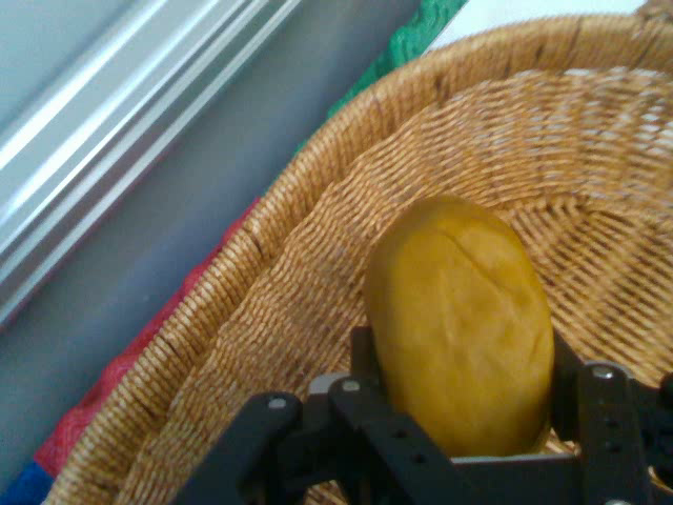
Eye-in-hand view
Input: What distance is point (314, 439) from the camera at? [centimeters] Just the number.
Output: 13.1
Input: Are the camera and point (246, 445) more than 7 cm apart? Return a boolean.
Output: True
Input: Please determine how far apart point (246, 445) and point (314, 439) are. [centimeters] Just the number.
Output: 1.8
